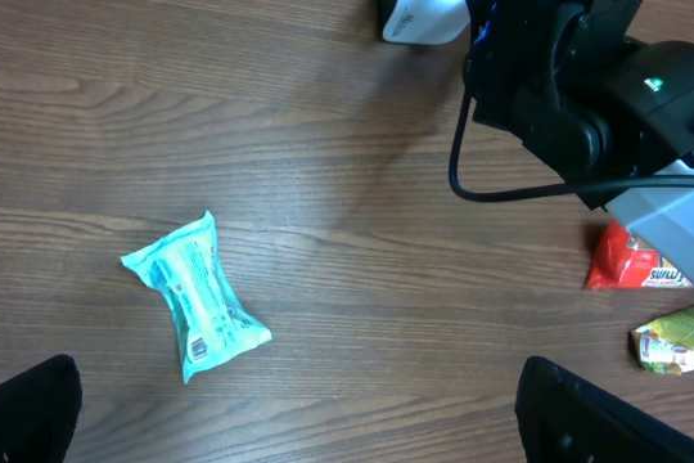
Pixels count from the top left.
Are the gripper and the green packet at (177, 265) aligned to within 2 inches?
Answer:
No
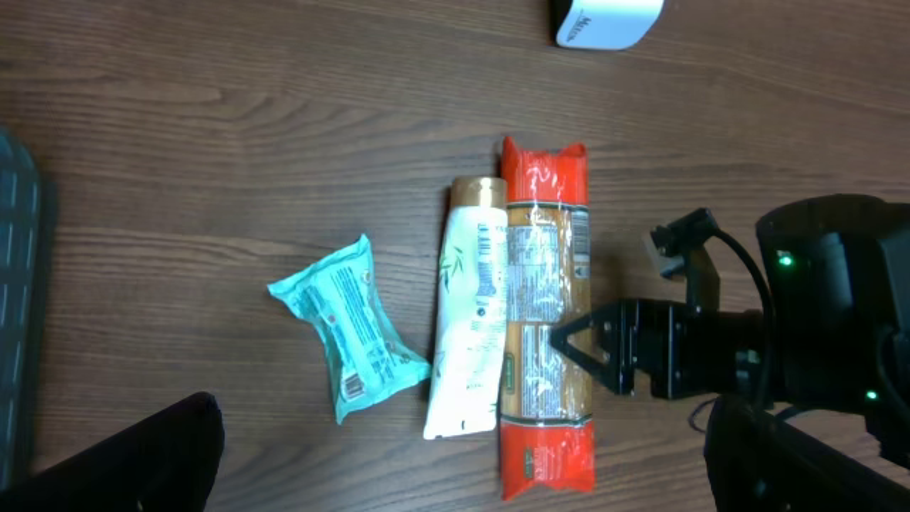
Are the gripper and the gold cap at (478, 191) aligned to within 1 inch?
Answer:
No
